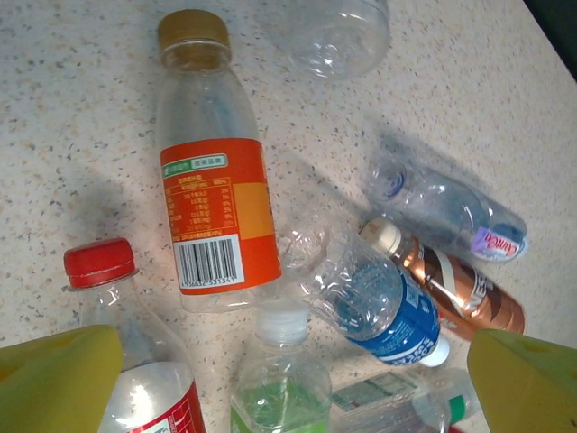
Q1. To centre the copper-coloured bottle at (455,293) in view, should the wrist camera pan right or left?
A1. right

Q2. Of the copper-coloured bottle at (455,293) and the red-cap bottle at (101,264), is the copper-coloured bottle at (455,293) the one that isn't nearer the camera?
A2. yes

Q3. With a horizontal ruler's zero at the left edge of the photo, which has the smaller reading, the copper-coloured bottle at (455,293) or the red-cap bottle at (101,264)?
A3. the red-cap bottle

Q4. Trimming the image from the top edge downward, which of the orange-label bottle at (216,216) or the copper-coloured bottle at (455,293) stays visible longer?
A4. the copper-coloured bottle

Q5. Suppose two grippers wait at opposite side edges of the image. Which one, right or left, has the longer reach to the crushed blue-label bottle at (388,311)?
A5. left

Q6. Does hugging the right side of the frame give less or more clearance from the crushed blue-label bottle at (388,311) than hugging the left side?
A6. less

